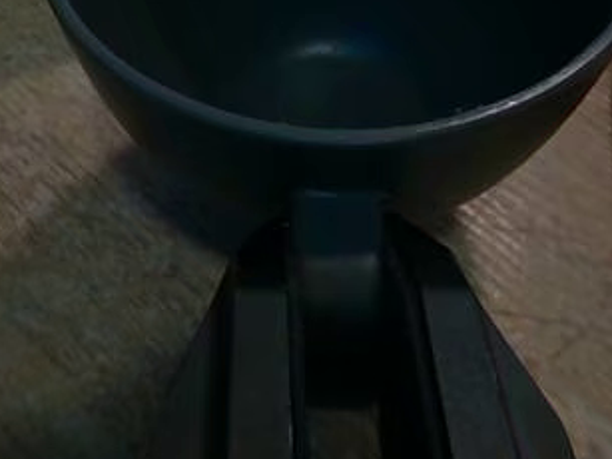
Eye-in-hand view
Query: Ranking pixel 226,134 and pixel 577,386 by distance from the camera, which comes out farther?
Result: Pixel 577,386 is more distant.
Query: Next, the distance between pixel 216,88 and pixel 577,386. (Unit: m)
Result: About 0.09 m.
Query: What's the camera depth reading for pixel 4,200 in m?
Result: Close to 0.16 m.
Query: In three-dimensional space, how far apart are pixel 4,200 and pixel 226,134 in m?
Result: Just about 0.09 m.
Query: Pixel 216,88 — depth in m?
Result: Depth: 0.16 m.
